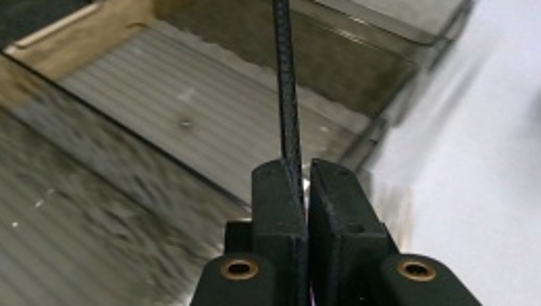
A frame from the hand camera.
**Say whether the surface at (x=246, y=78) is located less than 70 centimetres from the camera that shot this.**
Yes.

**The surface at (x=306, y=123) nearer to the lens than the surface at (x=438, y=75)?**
Yes.

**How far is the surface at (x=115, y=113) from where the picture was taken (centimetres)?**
33.9

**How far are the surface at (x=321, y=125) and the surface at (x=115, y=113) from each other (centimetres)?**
15.6

